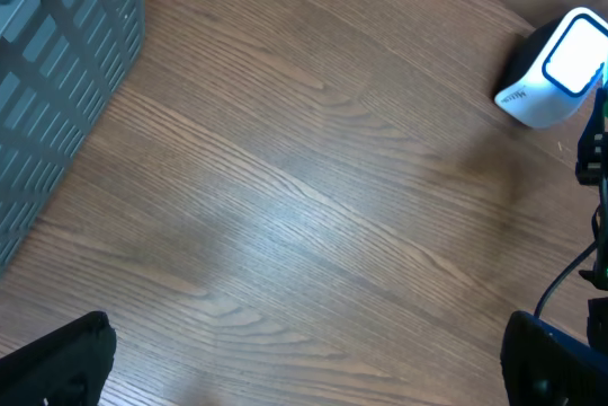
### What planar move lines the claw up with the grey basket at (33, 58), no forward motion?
5.4 inches to the left; 2.3 inches up.

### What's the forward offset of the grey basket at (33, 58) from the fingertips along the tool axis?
5.3 inches.

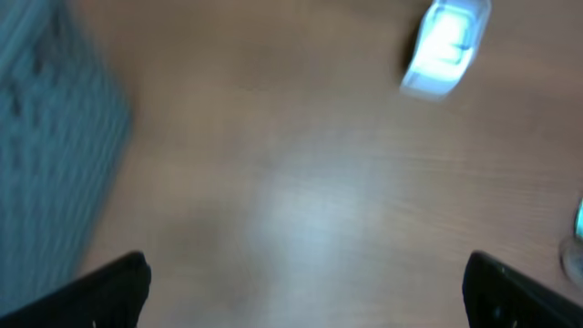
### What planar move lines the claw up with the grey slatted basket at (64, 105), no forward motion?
8.3 inches to the left; 0.1 inches up.

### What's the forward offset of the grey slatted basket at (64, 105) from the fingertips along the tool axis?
7.7 inches.

